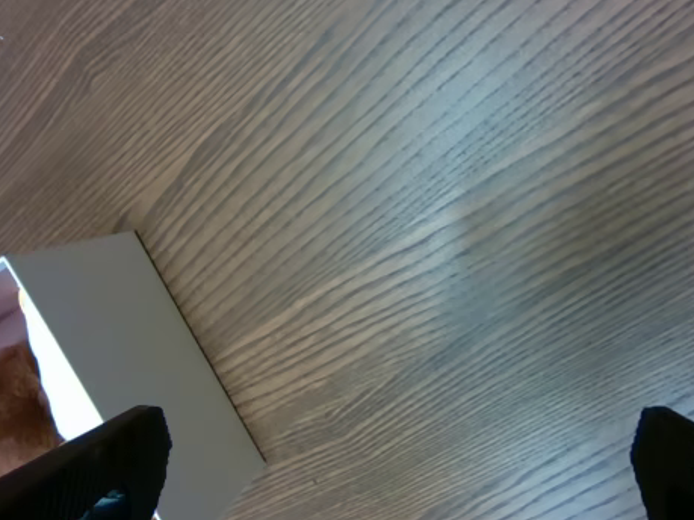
Q: In this photo, does the point at (64, 263) lie less than 430 mm from the point the shot was taken from?
A: Yep.
Q: How far would I have to move to get from the point at (395, 34) to the point at (85, 52) in a straight line? Measure in millimetres. Reply in plain English.
A: Looks like 213 mm.
Q: i need the depth for the point at (226, 253)
Measure in millimetres. Reply in plain English.
A: Maybe 334 mm.
Q: Range to the point at (85, 52)? Measure in millimetres. Reply in plain English.
A: Close to 340 mm.
